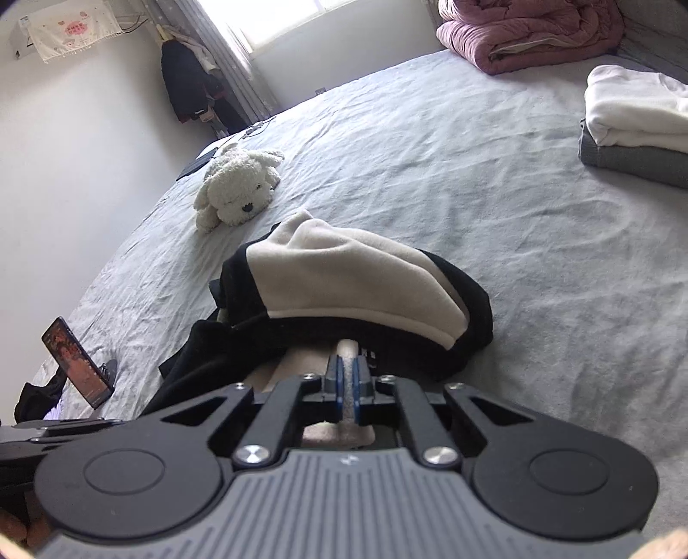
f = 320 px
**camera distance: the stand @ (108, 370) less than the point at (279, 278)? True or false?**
false

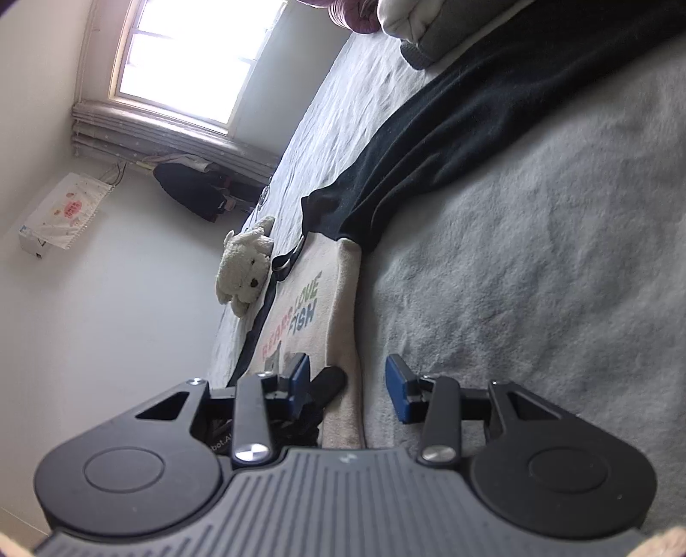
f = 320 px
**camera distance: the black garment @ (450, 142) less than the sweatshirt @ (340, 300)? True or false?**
true

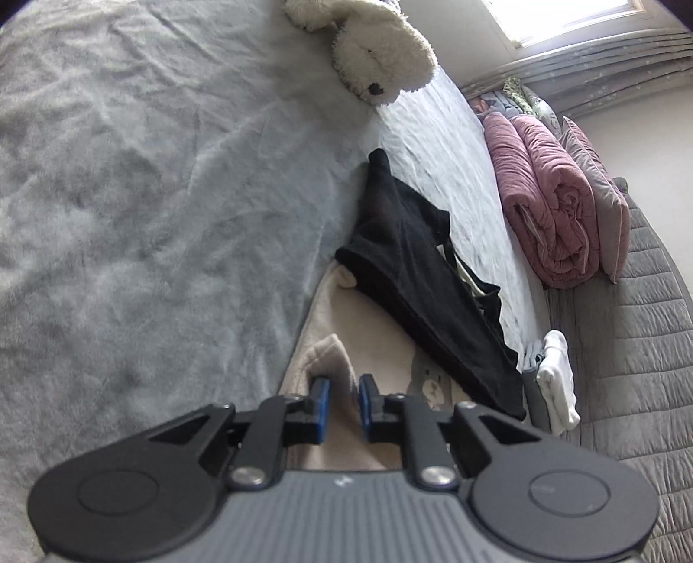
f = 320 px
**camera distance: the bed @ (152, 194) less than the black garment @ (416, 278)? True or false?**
true

